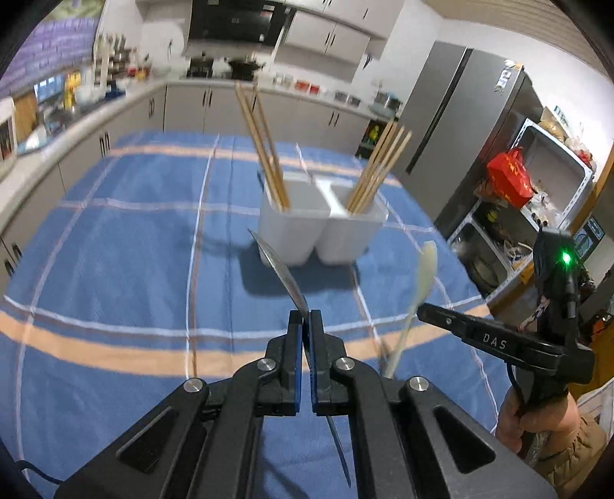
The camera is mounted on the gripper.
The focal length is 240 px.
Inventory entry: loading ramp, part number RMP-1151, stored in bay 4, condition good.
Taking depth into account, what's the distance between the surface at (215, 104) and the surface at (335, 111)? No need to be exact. 1.1 meters
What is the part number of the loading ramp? Part number RMP-1151
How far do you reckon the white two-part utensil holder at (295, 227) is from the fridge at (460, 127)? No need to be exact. 1.6 meters
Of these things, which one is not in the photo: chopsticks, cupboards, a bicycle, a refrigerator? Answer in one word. Bicycle
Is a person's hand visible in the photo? Yes, a hand can be seen at the lower right, holding a black device.
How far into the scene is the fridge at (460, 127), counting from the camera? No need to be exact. 1.2 meters
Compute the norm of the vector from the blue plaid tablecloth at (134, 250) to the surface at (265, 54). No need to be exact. 2.5 meters
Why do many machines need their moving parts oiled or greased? Lubrication reduces friction and wear between parts that rub together.
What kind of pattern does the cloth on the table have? It has a plaid pattern of crossing white and tan stripes on blue.
